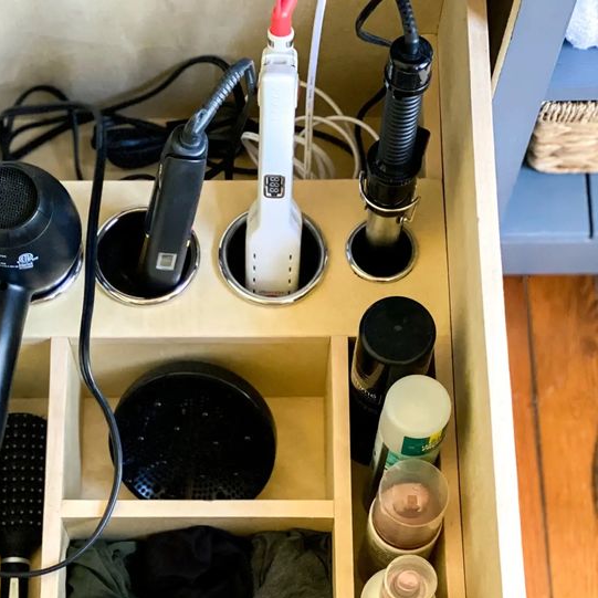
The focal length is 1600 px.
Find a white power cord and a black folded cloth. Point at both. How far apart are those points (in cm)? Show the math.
White power cord: pixel (315, 148), depth: about 128.8 cm
Black folded cloth: pixel (192, 589), depth: about 122.0 cm
Offset across the image: about 36.1 cm
Depth offset = 128.8 - 122.0 = 6.8 cm
Straight-line distance = sqrt(offset across the image^2 + depth offset^2) = sqrt(36.1^2 + 6.8^2) = 36.7 cm
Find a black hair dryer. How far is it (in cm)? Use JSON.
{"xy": [12, 274], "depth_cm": 113.5}
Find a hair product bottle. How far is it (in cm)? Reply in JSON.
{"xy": [385, 363], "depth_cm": 110.0}
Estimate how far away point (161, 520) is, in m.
1.18
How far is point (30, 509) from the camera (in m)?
1.21
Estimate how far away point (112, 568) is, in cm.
121.0
